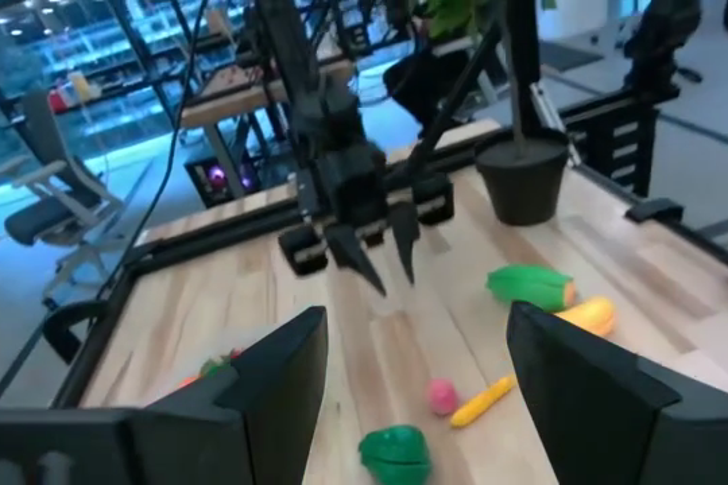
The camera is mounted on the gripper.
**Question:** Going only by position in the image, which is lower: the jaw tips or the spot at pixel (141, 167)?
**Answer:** The jaw tips

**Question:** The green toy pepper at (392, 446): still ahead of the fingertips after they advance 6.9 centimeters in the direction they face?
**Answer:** Yes

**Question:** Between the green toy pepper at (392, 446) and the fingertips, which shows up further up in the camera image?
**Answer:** The fingertips

